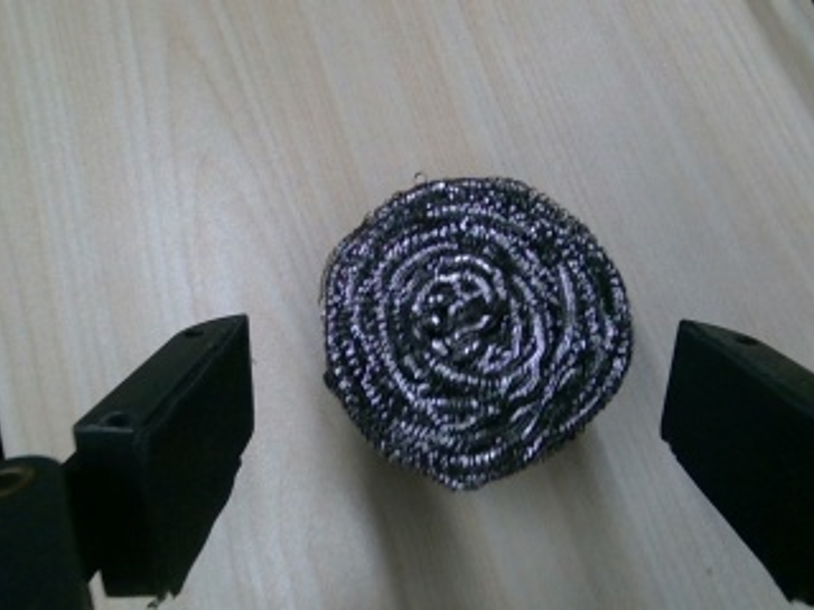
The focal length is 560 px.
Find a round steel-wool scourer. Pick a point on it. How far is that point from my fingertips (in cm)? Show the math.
Where the fingertips would meet: pixel (447, 336), depth ≈ 11.2 cm
Round steel-wool scourer: pixel (479, 329), depth ≈ 9.5 cm
Ahead = object depth − fingertip depth = 9.5 − 11.2 = -1.7 cm
Right of the fingertips ≈ 0.4 cm
Down from the fingertips ≈ -0.2 cm
Total distance = √(ahead² + right² + down²) = √((-1.7)² + 0.4² + (-0.2)²) = 1.8 cm
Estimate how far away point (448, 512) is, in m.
0.127
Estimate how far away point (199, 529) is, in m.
0.074
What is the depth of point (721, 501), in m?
0.080
